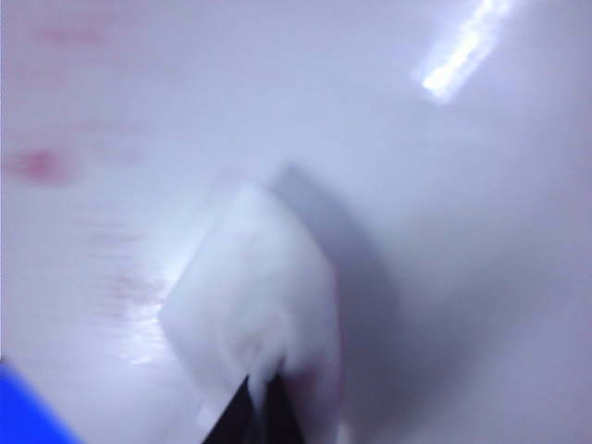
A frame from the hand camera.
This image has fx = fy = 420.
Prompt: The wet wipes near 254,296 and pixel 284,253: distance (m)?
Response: It comes to 0.014m.

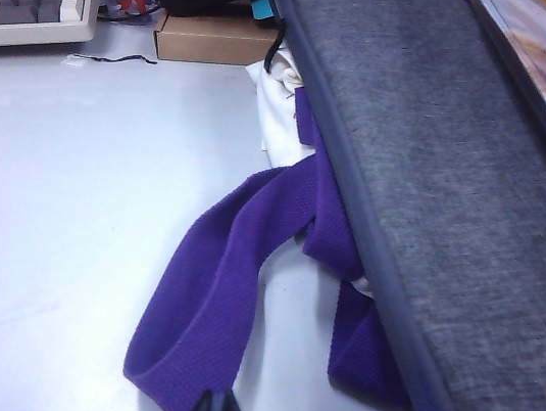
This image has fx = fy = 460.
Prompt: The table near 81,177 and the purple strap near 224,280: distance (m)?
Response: It comes to 0.163m.

